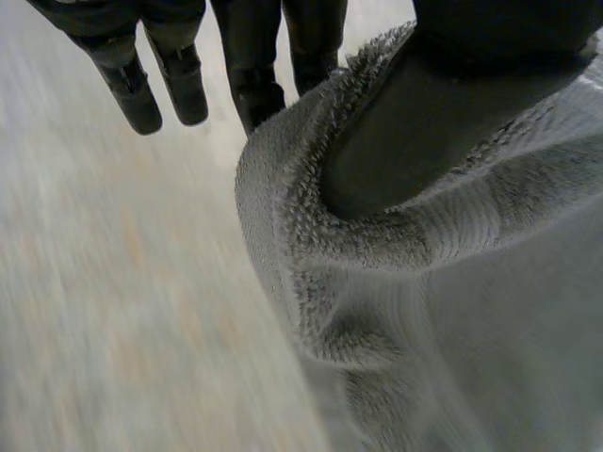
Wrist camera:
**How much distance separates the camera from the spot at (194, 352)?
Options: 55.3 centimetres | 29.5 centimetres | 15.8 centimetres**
55.3 centimetres

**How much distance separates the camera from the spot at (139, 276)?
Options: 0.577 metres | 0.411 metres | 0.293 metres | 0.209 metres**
0.577 metres

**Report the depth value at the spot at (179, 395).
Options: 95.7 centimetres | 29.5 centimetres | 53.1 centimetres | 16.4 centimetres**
53.1 centimetres

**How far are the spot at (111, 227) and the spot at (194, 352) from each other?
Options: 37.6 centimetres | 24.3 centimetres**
24.3 centimetres

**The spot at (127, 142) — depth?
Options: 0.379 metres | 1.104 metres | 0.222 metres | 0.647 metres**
0.647 metres

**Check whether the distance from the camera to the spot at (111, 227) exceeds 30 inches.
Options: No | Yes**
No

